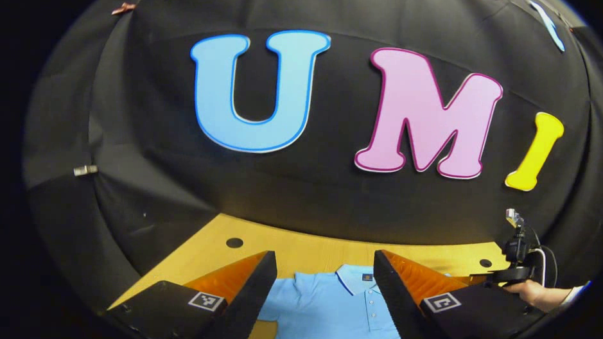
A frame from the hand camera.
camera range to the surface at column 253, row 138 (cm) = 45
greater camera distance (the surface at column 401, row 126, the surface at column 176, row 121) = surface at column 176, row 121
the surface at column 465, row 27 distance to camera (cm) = 24
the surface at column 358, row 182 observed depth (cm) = 47
